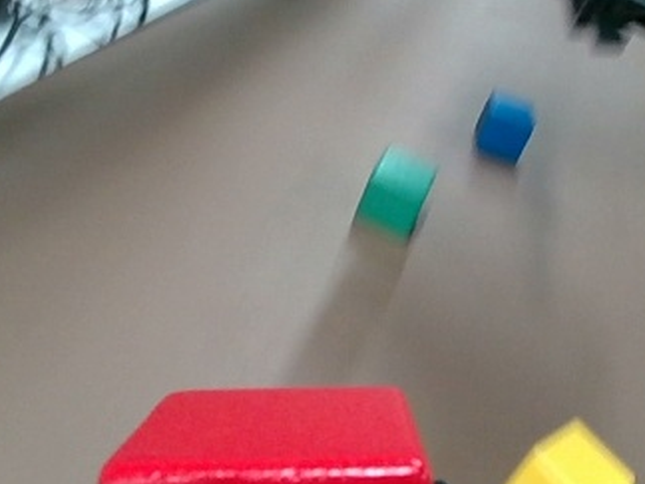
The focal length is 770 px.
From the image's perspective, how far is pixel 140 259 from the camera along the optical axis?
0.557 meters

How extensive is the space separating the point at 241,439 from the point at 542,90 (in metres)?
1.045

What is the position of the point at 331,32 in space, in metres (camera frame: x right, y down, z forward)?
(0.012, -0.275, 1.011)

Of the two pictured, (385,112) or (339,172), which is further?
(385,112)

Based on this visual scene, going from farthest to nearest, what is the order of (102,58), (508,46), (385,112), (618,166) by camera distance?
(508,46) > (618,166) > (385,112) > (102,58)

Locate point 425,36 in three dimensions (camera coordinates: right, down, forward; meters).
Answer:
(0.148, -0.296, 1.106)

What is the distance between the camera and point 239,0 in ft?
3.285

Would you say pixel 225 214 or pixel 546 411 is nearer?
pixel 546 411

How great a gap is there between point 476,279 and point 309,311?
174 mm

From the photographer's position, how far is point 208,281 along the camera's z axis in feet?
1.835

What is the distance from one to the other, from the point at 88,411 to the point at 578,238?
0.523 m

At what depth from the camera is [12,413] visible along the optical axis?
16.99 inches

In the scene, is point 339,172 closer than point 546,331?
No

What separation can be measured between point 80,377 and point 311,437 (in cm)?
37.2

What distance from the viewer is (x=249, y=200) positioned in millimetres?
653

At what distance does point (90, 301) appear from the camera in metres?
0.510

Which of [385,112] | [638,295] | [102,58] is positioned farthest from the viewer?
[385,112]

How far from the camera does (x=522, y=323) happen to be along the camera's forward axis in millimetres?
634

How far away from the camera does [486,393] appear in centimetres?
55.6

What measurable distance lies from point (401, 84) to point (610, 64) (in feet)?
1.724

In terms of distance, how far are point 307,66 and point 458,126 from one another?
0.624 ft

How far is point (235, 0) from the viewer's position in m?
0.997

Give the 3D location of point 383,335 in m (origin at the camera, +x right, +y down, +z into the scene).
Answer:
(0.045, 0.069, 0.571)
